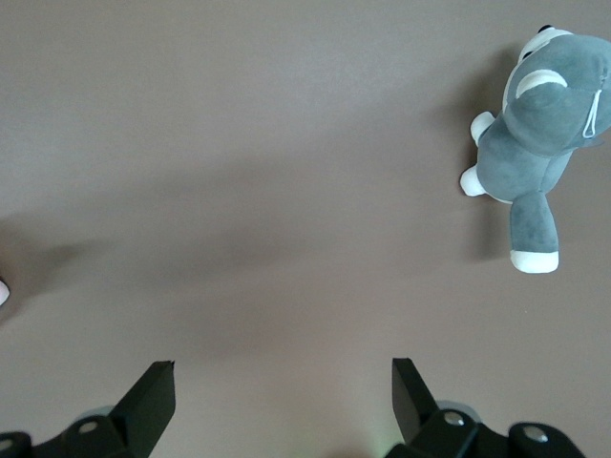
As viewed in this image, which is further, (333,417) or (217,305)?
(333,417)

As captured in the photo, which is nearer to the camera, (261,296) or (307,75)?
(307,75)

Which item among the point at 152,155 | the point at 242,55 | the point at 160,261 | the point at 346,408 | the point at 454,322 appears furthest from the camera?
the point at 346,408

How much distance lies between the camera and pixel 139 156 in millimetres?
488

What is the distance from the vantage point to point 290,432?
2.093 ft

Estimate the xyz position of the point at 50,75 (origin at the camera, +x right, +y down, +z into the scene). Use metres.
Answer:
(-0.320, -0.192, 0.454)

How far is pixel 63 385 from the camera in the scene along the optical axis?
58.4 centimetres

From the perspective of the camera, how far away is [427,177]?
1.695 ft

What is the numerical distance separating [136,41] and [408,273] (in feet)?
1.575

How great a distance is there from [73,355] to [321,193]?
460mm

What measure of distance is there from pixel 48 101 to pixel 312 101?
335 millimetres

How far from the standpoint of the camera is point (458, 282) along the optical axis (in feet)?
1.863

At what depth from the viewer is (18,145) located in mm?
476

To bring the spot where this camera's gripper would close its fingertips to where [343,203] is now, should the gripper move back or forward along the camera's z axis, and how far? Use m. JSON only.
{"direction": "forward", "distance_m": 0.358}

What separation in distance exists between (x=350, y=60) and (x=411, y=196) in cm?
19.9

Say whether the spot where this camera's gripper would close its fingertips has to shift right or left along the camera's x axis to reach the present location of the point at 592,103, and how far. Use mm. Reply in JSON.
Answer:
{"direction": "right", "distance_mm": 282}

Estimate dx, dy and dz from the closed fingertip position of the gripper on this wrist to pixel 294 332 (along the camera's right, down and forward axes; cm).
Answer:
(-1.0, 10.0, 41.6)

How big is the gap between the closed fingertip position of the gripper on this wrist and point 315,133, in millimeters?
379

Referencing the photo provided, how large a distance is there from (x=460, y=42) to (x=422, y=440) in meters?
0.501

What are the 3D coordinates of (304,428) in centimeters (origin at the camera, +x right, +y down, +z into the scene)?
(-0.6, 34.5, 63.7)

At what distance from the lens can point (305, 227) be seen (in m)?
0.529

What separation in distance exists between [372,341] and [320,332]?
8.7cm

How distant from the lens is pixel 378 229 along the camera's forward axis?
536 mm

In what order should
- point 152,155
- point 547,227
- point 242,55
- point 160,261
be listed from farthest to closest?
point 160,261 > point 152,155 > point 242,55 > point 547,227

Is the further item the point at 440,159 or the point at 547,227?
the point at 440,159

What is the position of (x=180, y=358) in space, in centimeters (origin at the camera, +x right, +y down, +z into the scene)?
(-20.1, 20.2, 58.2)

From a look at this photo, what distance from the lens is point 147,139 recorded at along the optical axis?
48.2cm
